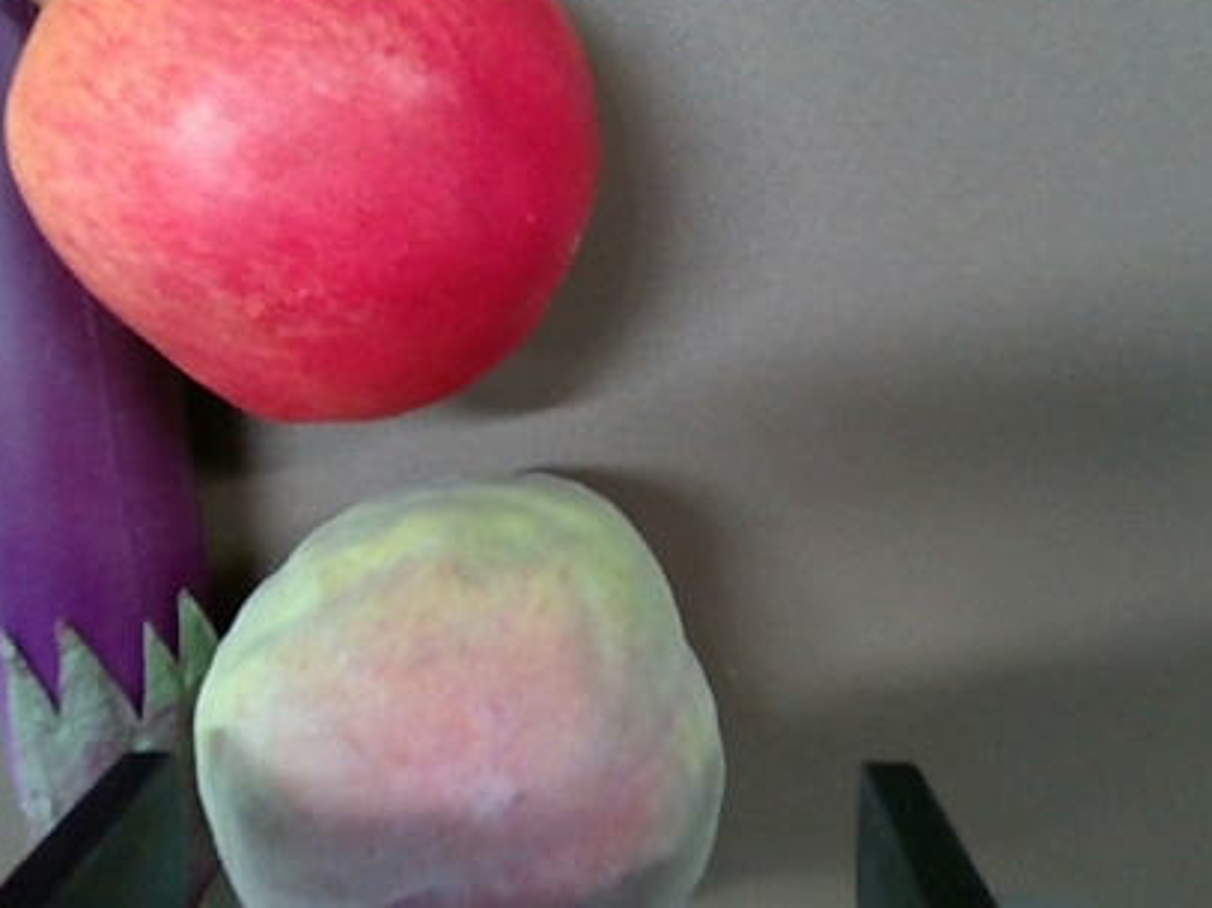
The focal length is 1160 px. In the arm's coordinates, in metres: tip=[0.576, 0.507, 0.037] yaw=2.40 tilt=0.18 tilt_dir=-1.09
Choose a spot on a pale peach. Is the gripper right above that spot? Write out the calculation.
Pale peach: at (466, 790)
Going straight down, the gripper lands at: (530, 784)
Error right in the picture ~ -0.003 m
Error up in the picture ~ 0.009 m
Picture right, in the arm's axes = (cos(yaw), sin(yaw)) = (cos(2.40), sin(2.40)) = (-0.737, 0.675)
Picture up, in the arm's axes = (-sin(yaw), cos(yaw)) = (-0.675, -0.737)
Move = error right * picture right + error up * picture up = -0.003 * (-0.737, 0.675) + 0.009 * (-0.675, -0.737) = (-0.004, -0.009) m
Target = tip + move = (0.576, 0.507) + (-0.004, -0.009) = (0.572, 0.498) m
Distance to move = sqrt((-0.004)**2 + (-0.009)**2) = 0.010 m
Lined up (within 0.02 m)? 0.010 < 0.02, so yes
